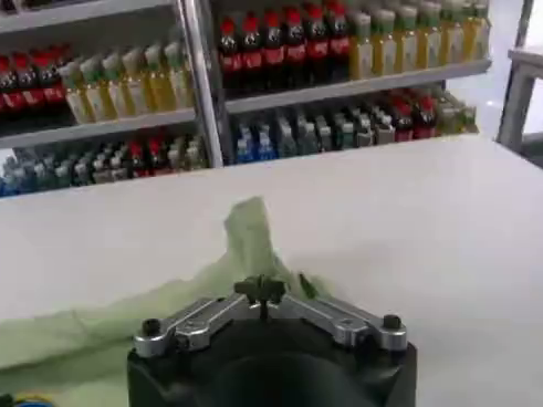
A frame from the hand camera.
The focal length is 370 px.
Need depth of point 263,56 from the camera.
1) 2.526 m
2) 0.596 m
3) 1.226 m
3) 1.226 m
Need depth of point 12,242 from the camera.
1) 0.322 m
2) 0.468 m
2) 0.468 m
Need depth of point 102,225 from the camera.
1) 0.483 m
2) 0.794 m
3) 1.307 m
1) 0.483 m
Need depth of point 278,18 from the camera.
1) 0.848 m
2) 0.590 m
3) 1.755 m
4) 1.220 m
4) 1.220 m
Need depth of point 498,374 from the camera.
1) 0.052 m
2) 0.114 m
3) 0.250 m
3) 0.250 m
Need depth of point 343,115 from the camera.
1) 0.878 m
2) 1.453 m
2) 1.453 m
